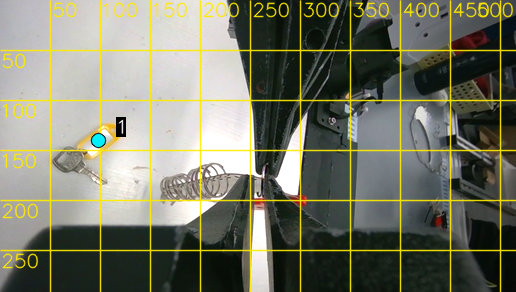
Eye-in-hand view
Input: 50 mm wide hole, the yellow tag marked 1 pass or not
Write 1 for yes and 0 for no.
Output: 1
